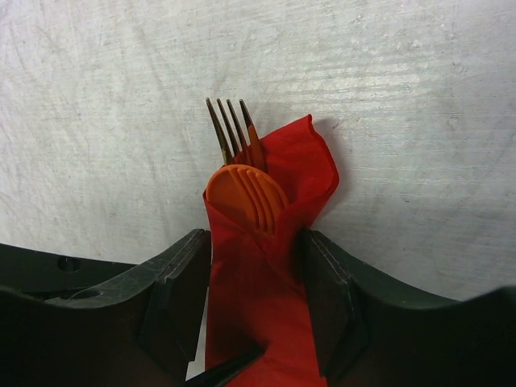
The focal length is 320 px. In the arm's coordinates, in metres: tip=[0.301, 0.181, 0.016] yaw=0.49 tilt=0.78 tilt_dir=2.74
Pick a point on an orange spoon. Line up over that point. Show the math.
Orange spoon: at (235, 194)
Going straight down, the gripper lands at: (250, 232)
Error right in the image ≈ -0.006 m
Error up in the image ≈ 0.018 m
Image right, in the arm's axes = (cos(yaw), sin(yaw)) = (cos(0.49), sin(0.49)) = (0.882, 0.471)
Image up, in the arm's axes = (-sin(yaw), cos(yaw)) = (-0.471, 0.882)
Move = error right * image right + error up * image up = -0.006 * (0.882, 0.471) + 0.018 * (-0.471, 0.882) = (-0.014, 0.013) m
New position = tip + move = (0.301, 0.181) + (-0.014, 0.013) = (0.287, 0.194) m
Distance to move = sqrt((-0.014)^2 + 0.013^2) = 0.019 m
Lined up before the move (within 0.02 m)? 0.019 < 0.02, so yes
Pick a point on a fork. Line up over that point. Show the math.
Fork: at (239, 133)
Going straight down, the gripper lands at: (250, 232)
Error right in the image ≈ -0.011 m
Error up in the image ≈ 0.045 m
Image right, in the arm's axes = (cos(yaw), sin(yaw)) = (cos(0.49), sin(0.49)) = (0.882, 0.471)
Image up, in the arm's axes = (-sin(yaw), cos(yaw)) = (-0.471, 0.882)
Move = error right * image right + error up * image up = -0.011 * (0.882, 0.471) + 0.045 * (-0.471, 0.882) = (-0.031, 0.035) m
New position = tip + move = (0.301, 0.181) + (-0.031, 0.035) = (0.270, 0.216) m
Distance to move = sqrt((-0.031)^2 + 0.035^2) = 0.047 m
Lined up before the move (within 0.02 m)? 0.047 >= 0.02, so no
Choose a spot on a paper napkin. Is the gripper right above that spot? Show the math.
Paper napkin: at (258, 315)
Going straight down, the gripper lands at: (250, 232)
Error right in the image ≈ 0.007 m
Error up in the image ≈ -0.042 m
Image right, in the arm's axes = (cos(yaw), sin(yaw)) = (cos(0.49), sin(0.49)) = (0.882, 0.471)
Image up, in the arm's axes = (-sin(yaw), cos(yaw)) = (-0.471, 0.882)
Move = error right * image right + error up * image up = 0.007 * (0.882, 0.471) + (-0.042) * (-0.471, 0.882) = (0.026, -0.034) m
New position = tip + move = (0.301, 0.181) + (0.026, -0.034) = (0.327, 0.147) m
Distance to move = sqrt(0.026^2 + (-0.034)^2) = 0.043 m
Lined up (within 0.02 m)? 0.043 >= 0.02, so no
